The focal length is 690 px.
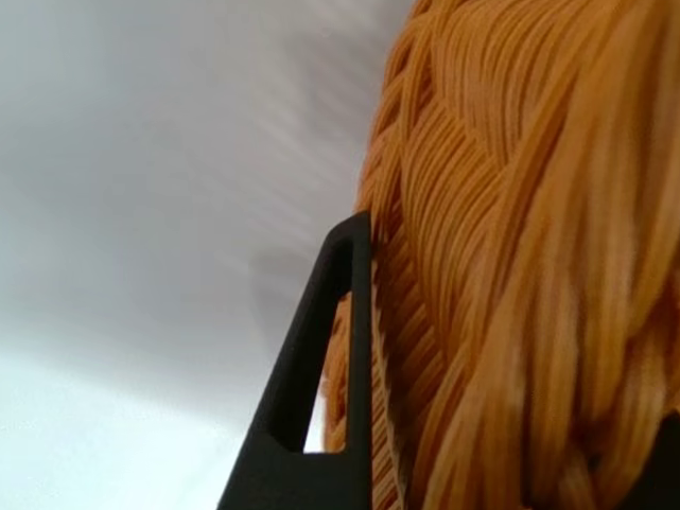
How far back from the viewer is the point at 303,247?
0.683 ft

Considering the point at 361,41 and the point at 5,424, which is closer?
the point at 361,41

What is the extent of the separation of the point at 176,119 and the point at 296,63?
3.2 centimetres

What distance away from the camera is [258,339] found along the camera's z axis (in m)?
0.228

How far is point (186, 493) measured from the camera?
27.0 centimetres

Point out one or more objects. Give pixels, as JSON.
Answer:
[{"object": "basket", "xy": [575, 196]}]

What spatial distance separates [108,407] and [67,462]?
3.0cm

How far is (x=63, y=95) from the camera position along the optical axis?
0.161m

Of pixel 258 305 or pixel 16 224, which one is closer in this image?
pixel 16 224

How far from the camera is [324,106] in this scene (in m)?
0.180

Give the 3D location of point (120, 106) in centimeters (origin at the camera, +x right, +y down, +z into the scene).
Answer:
(-5.1, -3.5, 16.6)

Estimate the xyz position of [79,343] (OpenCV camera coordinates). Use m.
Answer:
(-0.076, 0.026, 0.208)

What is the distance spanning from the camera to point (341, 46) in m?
0.171

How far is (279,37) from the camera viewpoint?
165 millimetres

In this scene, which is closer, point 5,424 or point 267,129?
point 267,129

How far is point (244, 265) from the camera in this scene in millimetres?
206

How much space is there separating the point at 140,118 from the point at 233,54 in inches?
1.07

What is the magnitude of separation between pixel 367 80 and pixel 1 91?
0.278 ft
